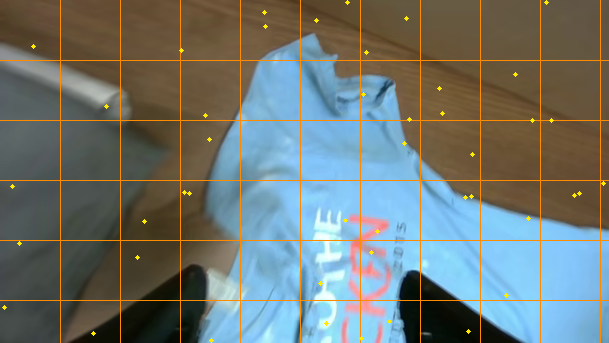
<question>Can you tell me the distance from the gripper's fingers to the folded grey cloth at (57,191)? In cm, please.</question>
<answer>About 24.6cm straight-line.</answer>
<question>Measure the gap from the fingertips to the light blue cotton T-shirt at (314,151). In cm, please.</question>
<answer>Close to 27.8cm.</answer>
